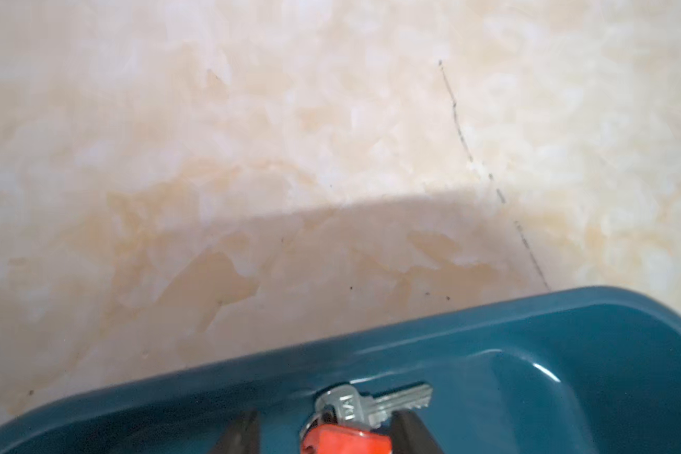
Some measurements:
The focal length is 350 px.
Counting only the direction the gripper points, the bare silver key at pixel (362, 410) is ahead of the jaw tips by 4cm.
The TCP must translate sideways to align with the bare silver key at pixel (362, 410), by 2cm to the right.
